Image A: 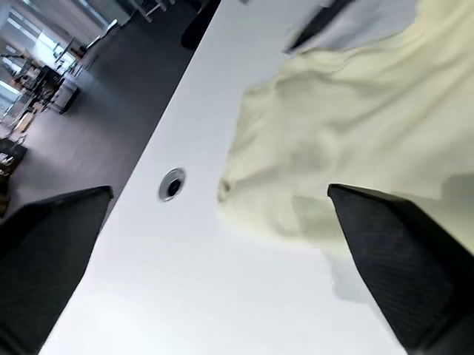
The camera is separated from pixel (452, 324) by 4.4 centimetres.
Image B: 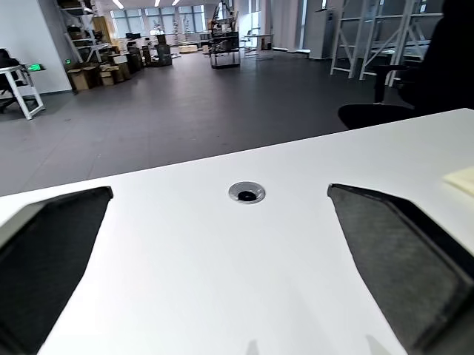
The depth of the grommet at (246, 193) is 38.5 centimetres.
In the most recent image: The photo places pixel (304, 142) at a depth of 56.6 centimetres.
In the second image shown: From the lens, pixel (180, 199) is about 37.9 centimetres away.
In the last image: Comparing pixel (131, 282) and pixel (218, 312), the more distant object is pixel (131, 282).
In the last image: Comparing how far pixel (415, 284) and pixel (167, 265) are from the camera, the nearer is pixel (415, 284).
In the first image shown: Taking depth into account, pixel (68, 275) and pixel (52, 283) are 0.9 centimetres apart.
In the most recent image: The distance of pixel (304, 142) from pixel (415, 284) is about 54.6 centimetres.
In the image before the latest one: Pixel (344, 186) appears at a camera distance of 9.4 centimetres.
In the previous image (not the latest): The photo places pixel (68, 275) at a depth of 7.2 centimetres.
